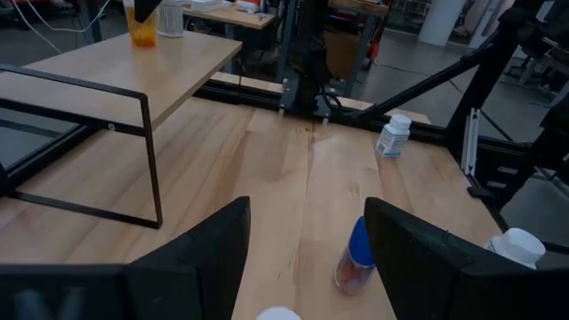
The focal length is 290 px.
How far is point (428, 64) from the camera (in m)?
4.640
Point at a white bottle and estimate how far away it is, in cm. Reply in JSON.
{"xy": [396, 132], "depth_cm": 57.9}
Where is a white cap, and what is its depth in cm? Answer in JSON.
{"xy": [518, 245], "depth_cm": 33.3}
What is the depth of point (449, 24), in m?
4.838
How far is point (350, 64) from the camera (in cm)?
257.3
